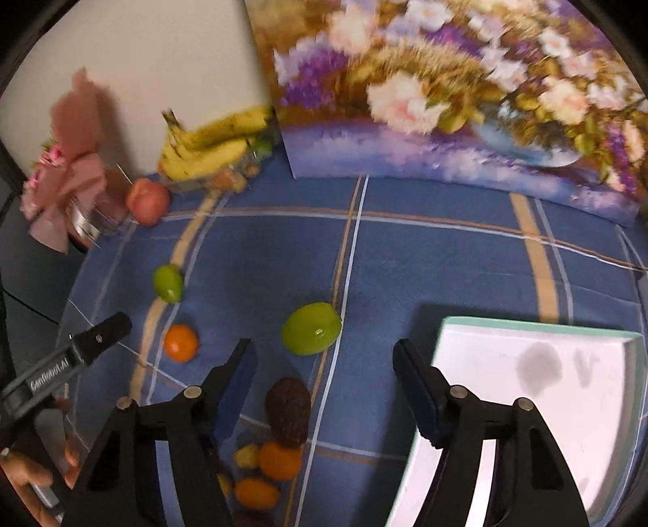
How far apart are point <264, 141> and point <382, 460> in real space, point to point? -> 40.8 cm
How far does point <382, 460> lie from the point of view of this shot? -> 15.5 cm
Guess how far point <449, 392> is from the lens. -> 7.0 cm
How far is point <248, 439> from me, looking through this camera? -> 18.2 cm
Depth of point <126, 368> from the viewer? -> 24.0 cm
I'd like to know the distance between point <449, 392> and point <126, 368>. -> 36.0 cm
Quick one: point <206, 421> or point <264, 141>, which is farther out from the camera? -> point <264, 141>
